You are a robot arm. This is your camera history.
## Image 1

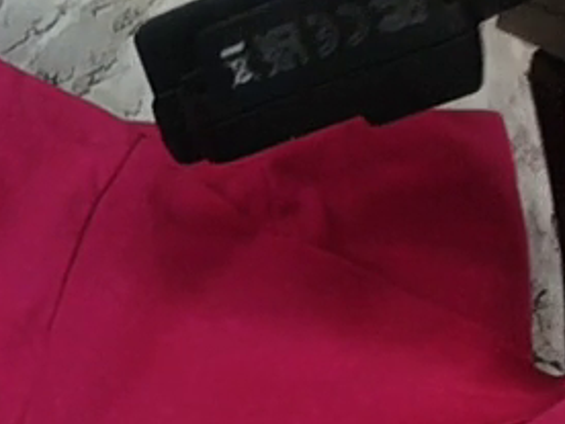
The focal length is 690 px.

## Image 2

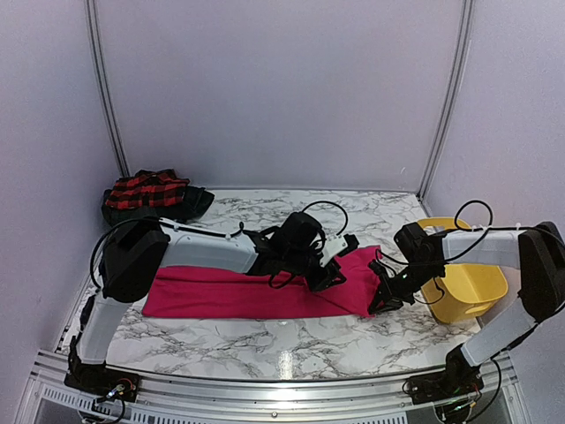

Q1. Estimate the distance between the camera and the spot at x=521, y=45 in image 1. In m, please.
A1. It's roughly 0.26m from the lens.

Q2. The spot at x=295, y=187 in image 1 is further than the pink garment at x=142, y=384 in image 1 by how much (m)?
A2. The spot at x=295, y=187 in image 1 sits 0.03m further back.

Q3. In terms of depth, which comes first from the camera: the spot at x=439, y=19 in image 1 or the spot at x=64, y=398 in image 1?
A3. The spot at x=439, y=19 in image 1 is closest.

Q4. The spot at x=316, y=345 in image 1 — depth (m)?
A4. That's 0.17m.

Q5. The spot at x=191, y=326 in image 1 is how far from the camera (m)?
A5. Roughly 0.17m from the viewpoint.

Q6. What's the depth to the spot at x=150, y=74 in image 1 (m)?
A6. It's 0.11m away.

